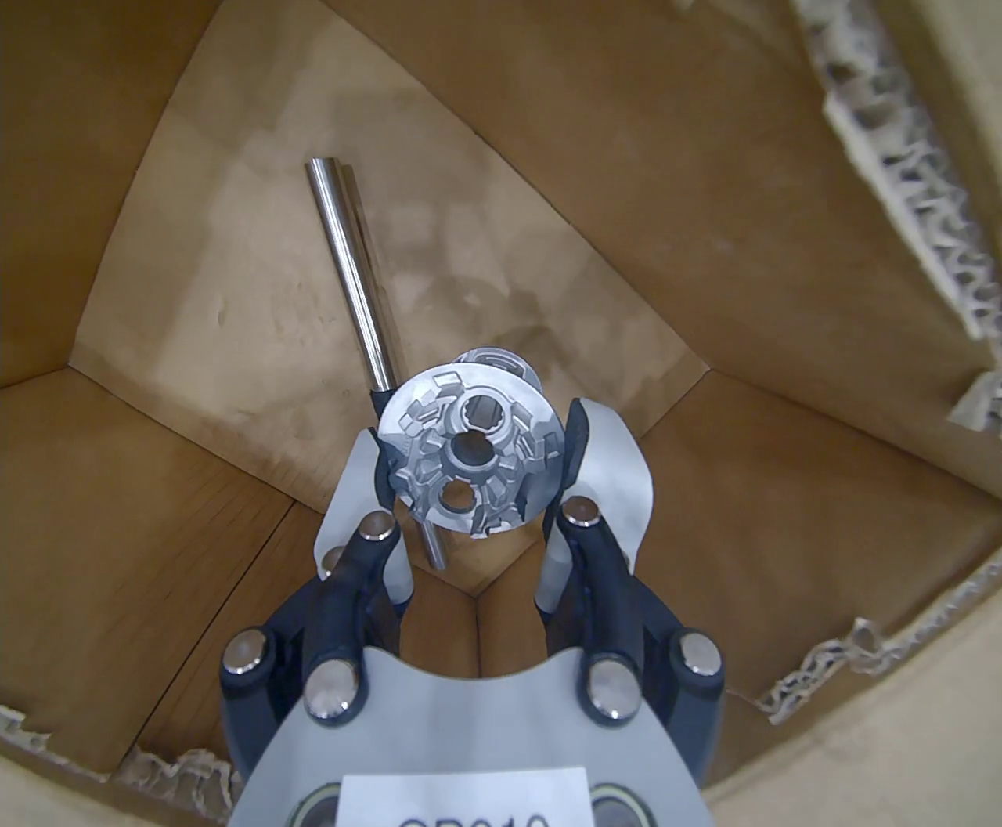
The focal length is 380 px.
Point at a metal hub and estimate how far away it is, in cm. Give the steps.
Location: (470, 456)
Endpoints: (439, 367), (508, 529)
Size in the image = √((508 − 439)² + (529 − 367)²) = 176 px
True size ≈ 5.0 cm
Distance = focal length × true size ÷ size in the image = 380 × 5.0 ÷ 176 = 10.8 cm
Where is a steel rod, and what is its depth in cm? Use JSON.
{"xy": [354, 266], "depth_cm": 16.8}
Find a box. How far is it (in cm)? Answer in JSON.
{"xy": [784, 196], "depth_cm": 6.2}
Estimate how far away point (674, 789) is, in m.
0.048
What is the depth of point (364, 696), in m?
0.056
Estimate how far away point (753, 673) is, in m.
0.113
